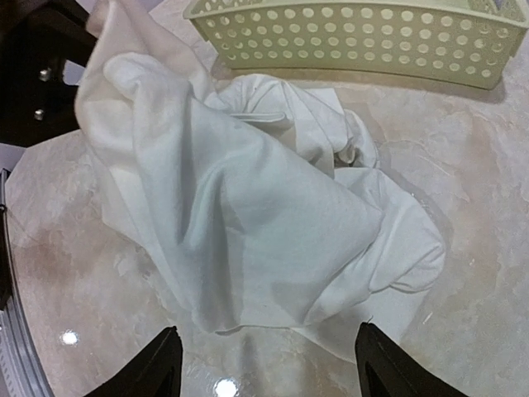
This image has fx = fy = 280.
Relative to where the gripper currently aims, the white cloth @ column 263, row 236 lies 2 millimeters left and 16 millimeters up.
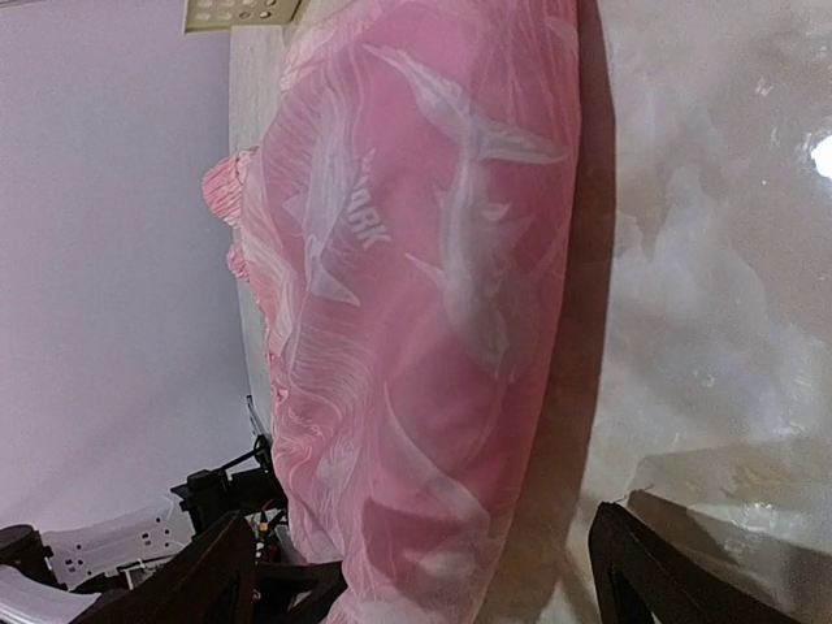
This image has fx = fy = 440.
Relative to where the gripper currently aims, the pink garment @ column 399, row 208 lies 5 millimeters left and 66 millimeters up.
